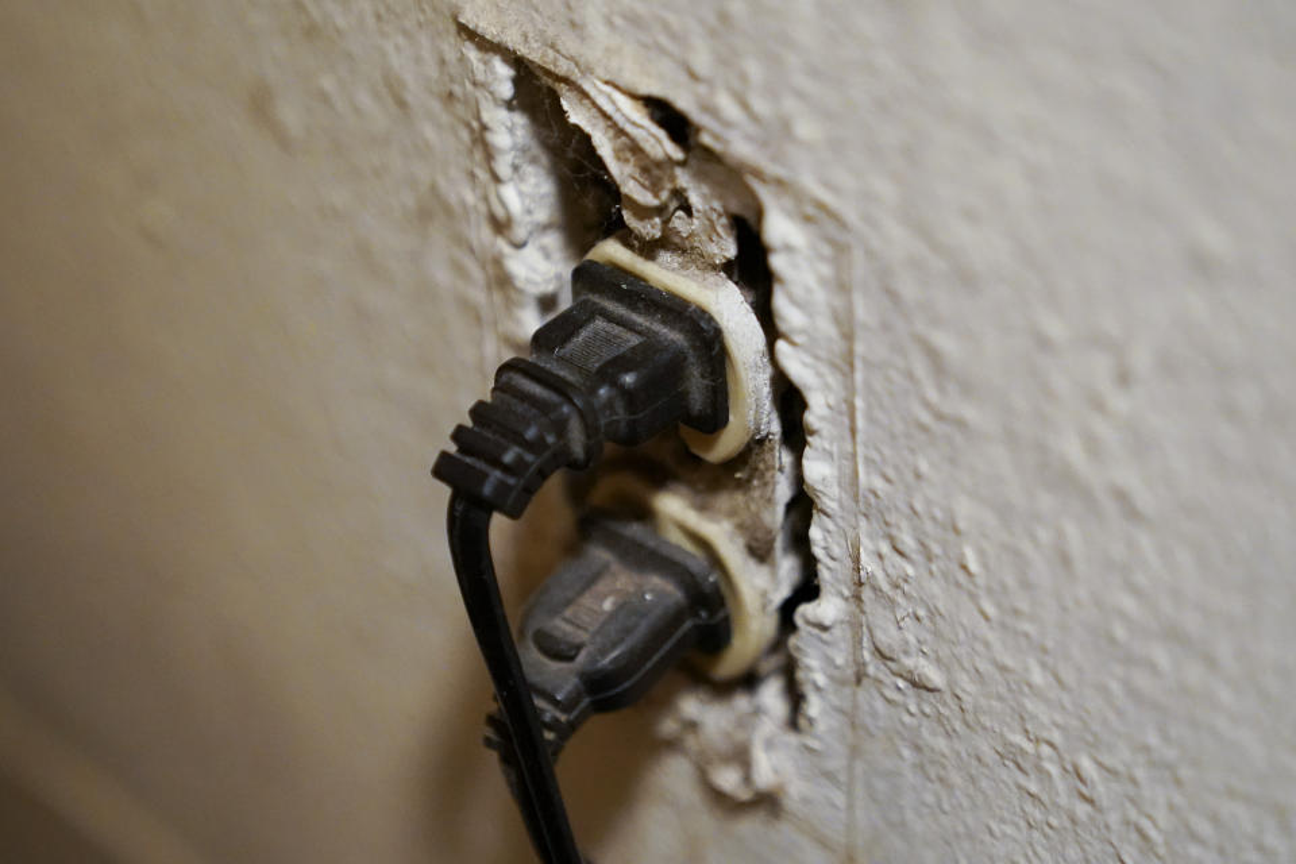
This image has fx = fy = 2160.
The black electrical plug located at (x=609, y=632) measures 22 mm across.
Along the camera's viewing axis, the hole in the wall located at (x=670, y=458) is 328 mm out.
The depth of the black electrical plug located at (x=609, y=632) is 327 mm.
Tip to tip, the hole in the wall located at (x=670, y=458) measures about 119 mm.
